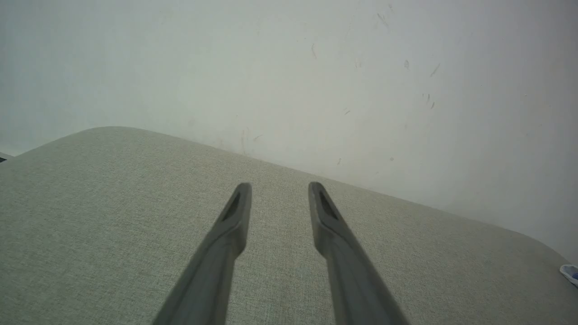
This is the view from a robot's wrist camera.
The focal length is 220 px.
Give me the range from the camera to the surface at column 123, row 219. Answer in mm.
236 millimeters.

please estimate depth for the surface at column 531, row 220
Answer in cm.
60.2 centimeters.

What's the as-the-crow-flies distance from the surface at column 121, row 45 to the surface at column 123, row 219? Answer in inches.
18.1 inches.

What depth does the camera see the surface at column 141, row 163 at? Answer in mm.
337 millimeters.

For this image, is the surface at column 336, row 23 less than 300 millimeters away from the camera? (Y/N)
N.

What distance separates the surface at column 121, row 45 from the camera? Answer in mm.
495 millimeters.

